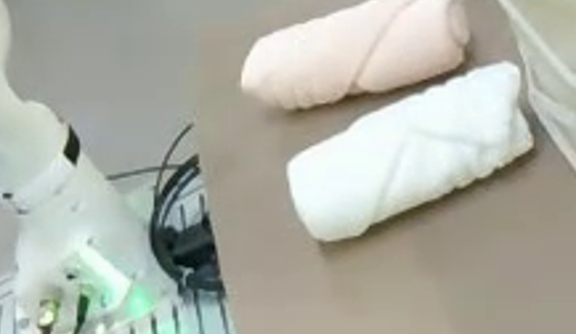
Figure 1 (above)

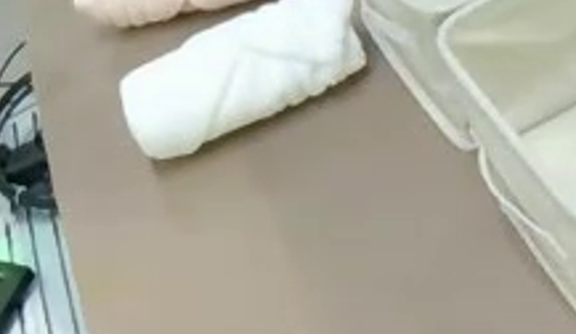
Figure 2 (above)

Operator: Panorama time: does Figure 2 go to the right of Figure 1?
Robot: yes
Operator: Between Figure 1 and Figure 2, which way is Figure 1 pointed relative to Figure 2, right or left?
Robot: left
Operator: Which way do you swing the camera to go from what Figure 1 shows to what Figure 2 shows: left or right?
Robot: right
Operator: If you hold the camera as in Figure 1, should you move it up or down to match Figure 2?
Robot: down
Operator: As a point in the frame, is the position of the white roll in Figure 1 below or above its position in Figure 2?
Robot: below
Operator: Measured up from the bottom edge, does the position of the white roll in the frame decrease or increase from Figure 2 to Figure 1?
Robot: decrease
